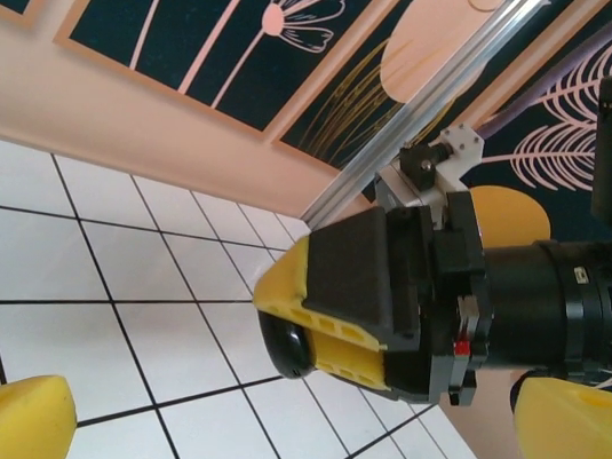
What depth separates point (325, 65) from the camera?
0.656 m

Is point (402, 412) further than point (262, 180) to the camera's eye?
No

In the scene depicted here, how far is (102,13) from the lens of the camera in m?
0.431

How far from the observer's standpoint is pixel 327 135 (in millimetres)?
783

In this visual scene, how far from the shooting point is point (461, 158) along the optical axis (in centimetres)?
24.3

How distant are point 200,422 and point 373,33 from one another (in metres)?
0.563

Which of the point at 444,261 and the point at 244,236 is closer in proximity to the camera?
the point at 444,261

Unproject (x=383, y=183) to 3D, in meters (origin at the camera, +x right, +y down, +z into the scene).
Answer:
(0.043, -0.025, 0.252)

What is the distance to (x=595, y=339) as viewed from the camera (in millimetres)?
182

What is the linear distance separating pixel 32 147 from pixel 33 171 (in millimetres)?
63

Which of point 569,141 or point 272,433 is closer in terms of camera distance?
point 272,433

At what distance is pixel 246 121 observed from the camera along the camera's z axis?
2.127ft

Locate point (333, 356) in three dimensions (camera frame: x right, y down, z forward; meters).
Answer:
(0.014, 0.066, 0.234)

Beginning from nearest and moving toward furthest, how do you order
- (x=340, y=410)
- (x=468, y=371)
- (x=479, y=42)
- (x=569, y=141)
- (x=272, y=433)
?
(x=468, y=371), (x=272, y=433), (x=340, y=410), (x=569, y=141), (x=479, y=42)

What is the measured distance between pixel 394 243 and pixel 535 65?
0.719 meters

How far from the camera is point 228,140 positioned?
65.5cm

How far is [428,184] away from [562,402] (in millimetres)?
169

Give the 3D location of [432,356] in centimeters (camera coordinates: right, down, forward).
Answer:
(5.0, 5.0, 18.1)

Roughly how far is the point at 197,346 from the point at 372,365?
9.27 inches

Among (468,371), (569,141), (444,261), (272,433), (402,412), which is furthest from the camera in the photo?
(569,141)

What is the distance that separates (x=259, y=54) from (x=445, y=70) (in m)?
0.401

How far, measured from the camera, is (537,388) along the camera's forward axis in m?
0.088

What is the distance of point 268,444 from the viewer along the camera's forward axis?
1.281ft
